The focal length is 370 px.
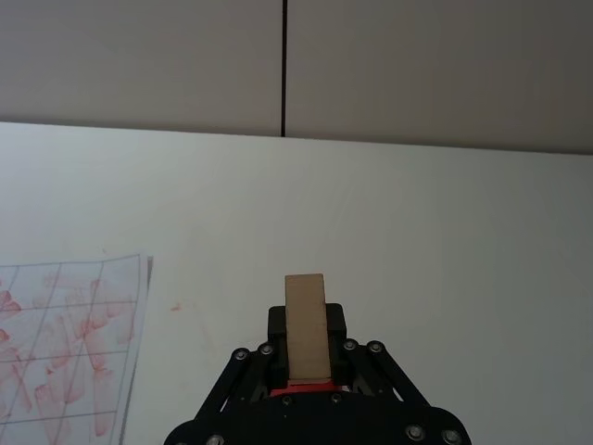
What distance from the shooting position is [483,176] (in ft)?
1.25

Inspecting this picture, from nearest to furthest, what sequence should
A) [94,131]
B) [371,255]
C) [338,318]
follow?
[338,318] < [371,255] < [94,131]

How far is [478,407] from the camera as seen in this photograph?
0.864 ft

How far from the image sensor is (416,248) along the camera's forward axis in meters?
0.32

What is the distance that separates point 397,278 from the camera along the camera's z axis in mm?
307

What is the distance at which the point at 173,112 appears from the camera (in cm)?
41.3

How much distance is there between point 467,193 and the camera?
36.6cm

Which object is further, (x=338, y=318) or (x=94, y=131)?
(x=94, y=131)

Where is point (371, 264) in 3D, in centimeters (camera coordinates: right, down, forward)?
(6.2, 3.6, 31.1)

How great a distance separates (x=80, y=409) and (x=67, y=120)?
330 mm

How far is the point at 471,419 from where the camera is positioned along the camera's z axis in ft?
0.84

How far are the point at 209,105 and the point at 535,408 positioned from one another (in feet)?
1.35

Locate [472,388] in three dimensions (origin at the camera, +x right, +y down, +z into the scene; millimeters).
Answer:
(129, 124, 268)

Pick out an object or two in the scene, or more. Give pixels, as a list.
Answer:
- stamp [305, 319]

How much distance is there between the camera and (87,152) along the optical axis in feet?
1.17

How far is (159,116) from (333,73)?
202 millimetres

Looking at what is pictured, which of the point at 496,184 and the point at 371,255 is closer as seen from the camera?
the point at 371,255

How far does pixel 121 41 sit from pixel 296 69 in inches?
6.89
